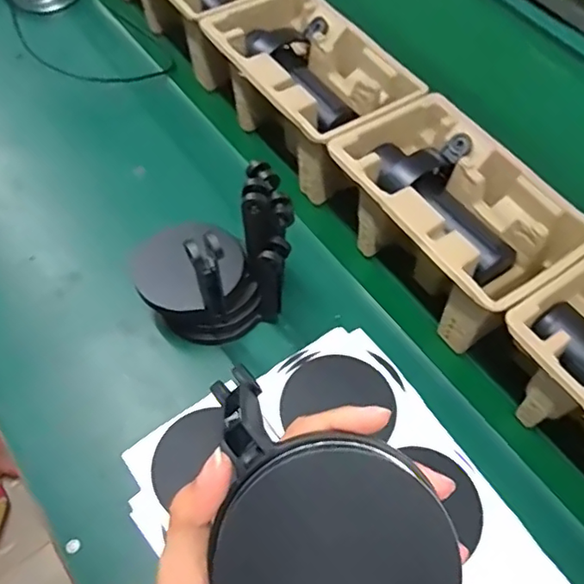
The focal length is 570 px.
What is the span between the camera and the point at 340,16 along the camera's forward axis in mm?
651

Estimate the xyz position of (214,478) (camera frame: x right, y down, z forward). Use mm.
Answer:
(-30, 74, 223)

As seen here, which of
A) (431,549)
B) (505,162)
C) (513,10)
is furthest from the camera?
(513,10)

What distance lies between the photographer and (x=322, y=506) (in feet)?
0.748

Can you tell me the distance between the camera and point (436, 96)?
57.4 cm

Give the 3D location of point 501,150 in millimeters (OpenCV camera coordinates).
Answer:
(202, -135, 545)

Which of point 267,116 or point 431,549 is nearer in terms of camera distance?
point 431,549

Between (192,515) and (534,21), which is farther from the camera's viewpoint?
(534,21)

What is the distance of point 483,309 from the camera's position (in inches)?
18.29

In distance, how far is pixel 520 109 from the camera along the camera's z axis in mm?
1005

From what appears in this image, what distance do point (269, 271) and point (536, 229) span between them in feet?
0.783

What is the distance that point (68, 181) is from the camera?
0.644 m

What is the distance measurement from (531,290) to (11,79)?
0.664 meters

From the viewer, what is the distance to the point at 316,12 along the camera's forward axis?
658 mm

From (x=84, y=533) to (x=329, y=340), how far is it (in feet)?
0.828

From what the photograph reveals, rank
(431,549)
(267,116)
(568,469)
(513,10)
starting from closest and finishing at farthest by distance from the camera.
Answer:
1. (431,549)
2. (568,469)
3. (267,116)
4. (513,10)

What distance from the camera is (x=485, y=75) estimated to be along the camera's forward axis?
0.996 m

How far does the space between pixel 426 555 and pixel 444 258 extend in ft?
0.959

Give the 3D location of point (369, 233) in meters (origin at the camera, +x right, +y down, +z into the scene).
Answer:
(0.079, -0.058, 0.572)

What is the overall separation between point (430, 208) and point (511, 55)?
60.9 centimetres

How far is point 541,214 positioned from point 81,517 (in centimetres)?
47.8

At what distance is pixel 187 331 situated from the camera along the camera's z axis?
525mm

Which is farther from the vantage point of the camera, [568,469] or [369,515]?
[568,469]
